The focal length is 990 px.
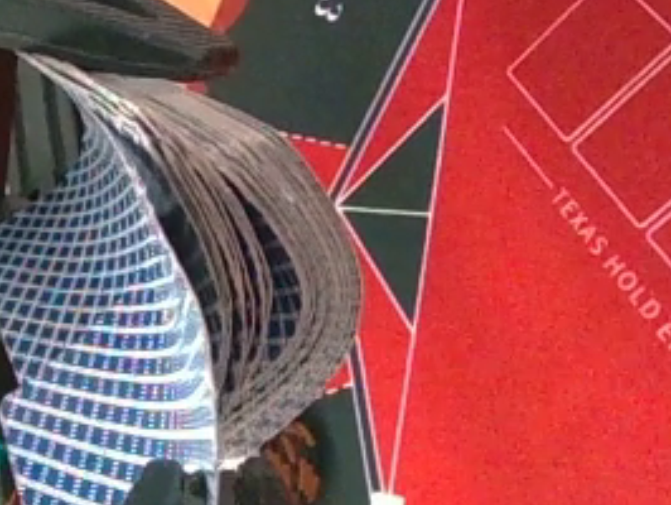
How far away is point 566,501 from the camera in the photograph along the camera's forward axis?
0.30 metres

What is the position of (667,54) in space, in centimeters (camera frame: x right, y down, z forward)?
(9.9, -6.0, 30.9)

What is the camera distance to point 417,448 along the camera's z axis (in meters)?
0.34

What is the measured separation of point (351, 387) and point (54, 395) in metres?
0.23

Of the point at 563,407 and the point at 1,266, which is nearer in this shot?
the point at 1,266

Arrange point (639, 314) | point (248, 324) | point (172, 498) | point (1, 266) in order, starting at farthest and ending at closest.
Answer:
point (639, 314) > point (1, 266) > point (248, 324) > point (172, 498)

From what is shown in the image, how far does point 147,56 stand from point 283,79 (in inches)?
9.90

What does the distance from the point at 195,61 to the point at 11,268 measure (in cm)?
4.6

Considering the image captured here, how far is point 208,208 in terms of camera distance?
116mm

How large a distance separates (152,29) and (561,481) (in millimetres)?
203

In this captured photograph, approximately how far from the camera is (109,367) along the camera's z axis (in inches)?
4.87

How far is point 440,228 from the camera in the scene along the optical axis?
347 millimetres

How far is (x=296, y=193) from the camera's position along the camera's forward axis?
5.21 inches

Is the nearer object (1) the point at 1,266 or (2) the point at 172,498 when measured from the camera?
(2) the point at 172,498

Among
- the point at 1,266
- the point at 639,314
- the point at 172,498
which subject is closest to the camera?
the point at 172,498

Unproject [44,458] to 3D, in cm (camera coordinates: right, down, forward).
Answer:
(-3.8, 2.7, 12.9)

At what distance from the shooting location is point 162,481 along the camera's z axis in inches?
3.35

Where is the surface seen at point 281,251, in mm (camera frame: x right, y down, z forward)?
(-7, 0, 125)

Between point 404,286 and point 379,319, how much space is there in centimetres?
1.5

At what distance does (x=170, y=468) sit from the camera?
89 mm

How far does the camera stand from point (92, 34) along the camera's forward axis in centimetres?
15.7

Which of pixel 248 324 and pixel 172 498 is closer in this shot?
pixel 172 498
